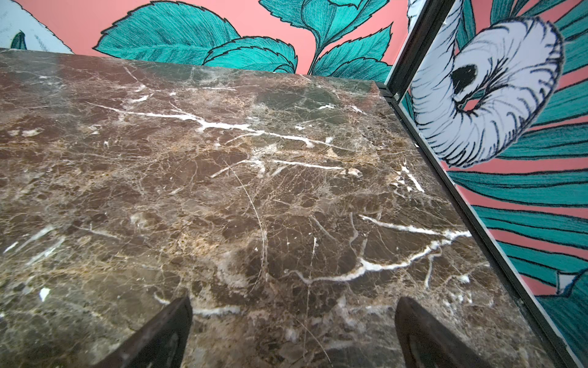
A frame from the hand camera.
Taking depth into account, what's the distance between the point at (265, 74) and the point at (81, 290)?
Options: 33.7 cm | 49.2 cm
Answer: 33.7 cm
does the camera sit more than 15 cm from the point at (165, 31)
Options: Yes | No
Answer: Yes
The point at (379, 193) closer than 30 cm to the lens?
Options: No | Yes
Answer: Yes
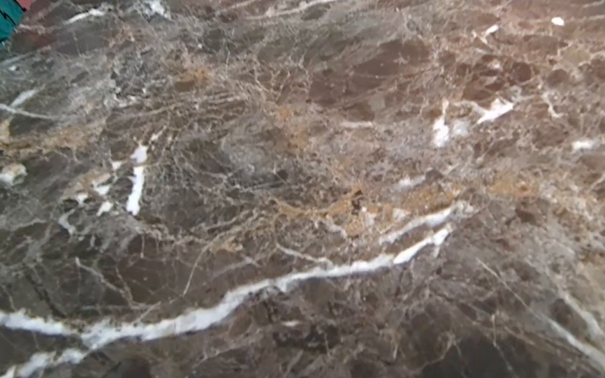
Taking depth into account, what's the distance between the point at (67, 354) and the point at (194, 273)?
Options: 1.1 cm | 2.4 cm | 5.2 cm | 0.5 cm
Answer: 5.2 cm
does the camera sit more than 50 cm from the point at (67, 354)
Options: No | Yes
Answer: No
The point at (363, 29) closer than 20 cm to the lens?
Options: Yes | No
Answer: No
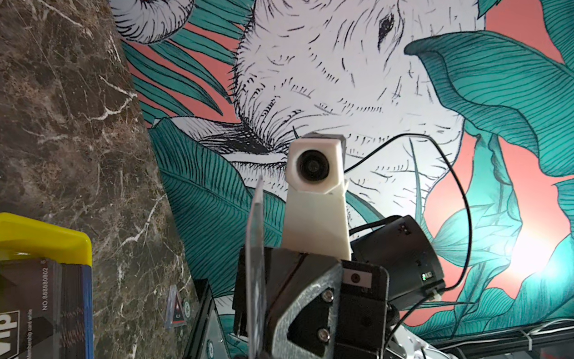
Taking depth into account, what's the distance between the point at (501, 167) and the point at (353, 88)?
Options: 34.5 cm | 16.4 cm
Answer: 34.5 cm
does the camera sit more than 40 cm from the point at (497, 183)
Options: No | Yes
Answer: Yes
The point at (486, 331) closer than 200 cm to the lens?
Options: No | Yes
Answer: Yes
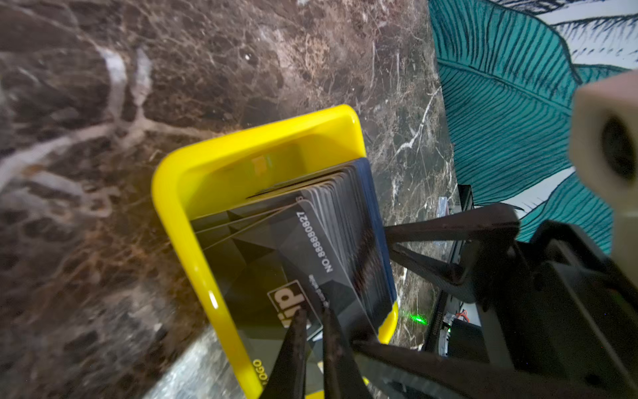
Taking depth into account, what's the distance between the point at (267, 256) and the point at (423, 345)?
Options: 13.7 cm | 44.1 cm | 20.2 cm | 29.9 cm
Answer: 29.9 cm
does the camera sit more than 20 cm from the point at (499, 161)
Options: No | Yes
Answer: Yes
The point at (423, 345) closer than 13 cm to the lens?
Options: Yes | No
Answer: No
